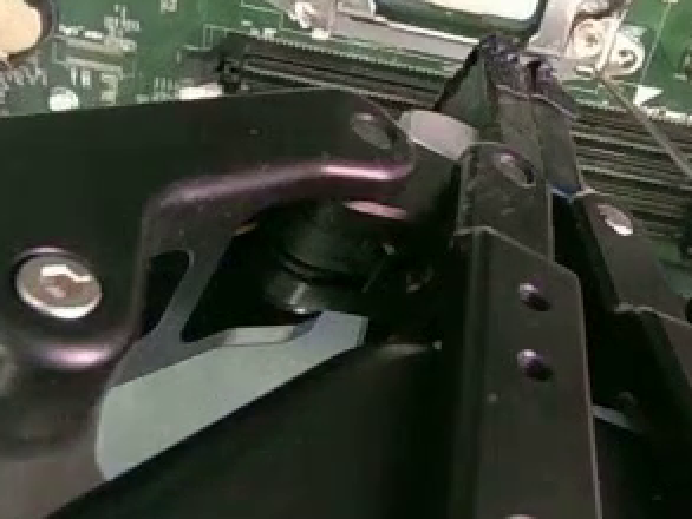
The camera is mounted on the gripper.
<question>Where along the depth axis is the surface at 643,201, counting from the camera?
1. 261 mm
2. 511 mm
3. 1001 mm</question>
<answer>1</answer>
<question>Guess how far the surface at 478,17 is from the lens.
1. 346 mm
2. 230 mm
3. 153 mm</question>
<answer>2</answer>
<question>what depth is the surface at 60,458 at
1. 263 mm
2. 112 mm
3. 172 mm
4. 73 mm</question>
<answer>4</answer>
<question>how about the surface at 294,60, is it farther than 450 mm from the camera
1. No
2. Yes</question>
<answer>1</answer>
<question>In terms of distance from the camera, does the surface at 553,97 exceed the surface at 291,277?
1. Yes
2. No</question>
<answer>1</answer>
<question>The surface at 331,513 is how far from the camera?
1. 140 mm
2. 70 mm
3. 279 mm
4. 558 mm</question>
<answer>2</answer>
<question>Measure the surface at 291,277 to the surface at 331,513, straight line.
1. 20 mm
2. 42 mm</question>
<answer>2</answer>
